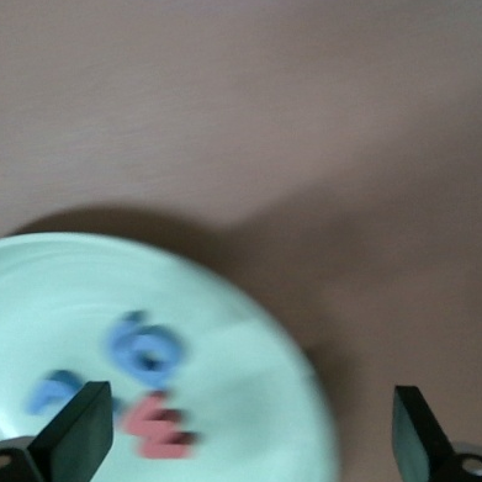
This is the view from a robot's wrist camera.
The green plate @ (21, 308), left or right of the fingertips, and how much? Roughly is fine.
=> 11 centimeters left
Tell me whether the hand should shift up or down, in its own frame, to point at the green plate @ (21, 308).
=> up
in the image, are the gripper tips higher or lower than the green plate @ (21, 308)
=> lower
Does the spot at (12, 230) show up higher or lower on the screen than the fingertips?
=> higher
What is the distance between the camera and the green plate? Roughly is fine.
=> 21 centimeters
